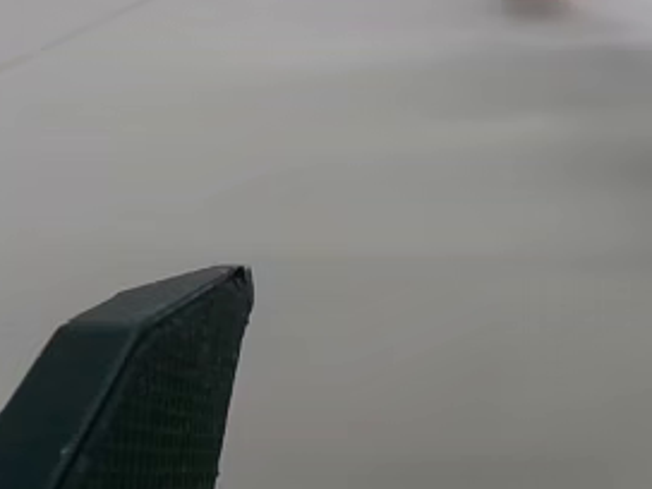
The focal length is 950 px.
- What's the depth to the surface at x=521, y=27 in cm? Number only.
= 45.2
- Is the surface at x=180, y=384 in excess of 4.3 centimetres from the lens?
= Yes.
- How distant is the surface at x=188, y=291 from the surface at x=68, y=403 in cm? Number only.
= 2.3
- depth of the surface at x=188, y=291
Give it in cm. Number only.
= 9.2
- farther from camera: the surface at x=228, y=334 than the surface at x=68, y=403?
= Yes.
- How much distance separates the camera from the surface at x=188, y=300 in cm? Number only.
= 8.9
